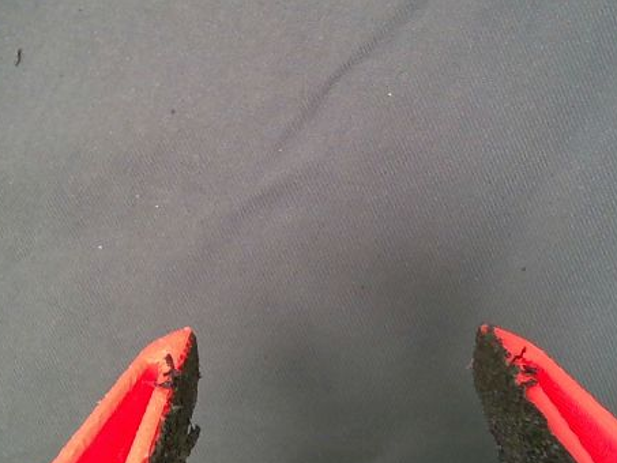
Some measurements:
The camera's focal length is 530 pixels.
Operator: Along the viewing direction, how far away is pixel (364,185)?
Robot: Approx. 16.2 centimetres
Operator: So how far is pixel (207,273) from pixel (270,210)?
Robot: Approx. 2.8 centimetres
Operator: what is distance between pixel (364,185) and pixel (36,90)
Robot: Approx. 10.5 centimetres
